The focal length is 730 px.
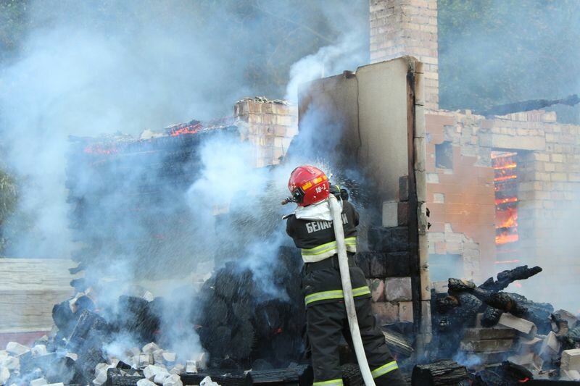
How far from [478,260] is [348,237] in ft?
38.0

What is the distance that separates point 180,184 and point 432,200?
6020 mm

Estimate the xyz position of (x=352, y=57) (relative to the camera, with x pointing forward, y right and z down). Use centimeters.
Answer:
(2258, 195, -422)

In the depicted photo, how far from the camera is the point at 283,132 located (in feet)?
45.6

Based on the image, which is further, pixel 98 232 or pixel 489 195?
pixel 489 195

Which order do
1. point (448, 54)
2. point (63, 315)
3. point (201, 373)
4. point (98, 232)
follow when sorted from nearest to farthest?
point (201, 373) < point (63, 315) < point (98, 232) < point (448, 54)

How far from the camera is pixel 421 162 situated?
25.7 feet

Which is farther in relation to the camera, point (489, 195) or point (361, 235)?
point (489, 195)

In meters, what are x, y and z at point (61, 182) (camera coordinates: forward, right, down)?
(13.84, -4.35, -0.19)

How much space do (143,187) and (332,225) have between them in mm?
7866

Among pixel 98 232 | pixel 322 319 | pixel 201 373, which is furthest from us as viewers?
pixel 98 232

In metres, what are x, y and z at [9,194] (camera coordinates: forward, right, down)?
(14.66, -5.66, 0.03)

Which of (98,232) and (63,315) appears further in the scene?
(98,232)

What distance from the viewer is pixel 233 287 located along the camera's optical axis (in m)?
7.82

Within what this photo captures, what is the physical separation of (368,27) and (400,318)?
18.8 m

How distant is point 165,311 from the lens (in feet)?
27.5

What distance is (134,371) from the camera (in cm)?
673

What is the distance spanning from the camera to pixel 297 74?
82.3ft

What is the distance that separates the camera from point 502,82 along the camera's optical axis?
77.8 feet

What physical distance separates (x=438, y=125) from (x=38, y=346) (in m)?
10.8

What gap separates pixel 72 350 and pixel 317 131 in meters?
3.67

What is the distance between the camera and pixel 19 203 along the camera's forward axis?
14.8 meters

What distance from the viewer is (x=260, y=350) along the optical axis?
7.57 m
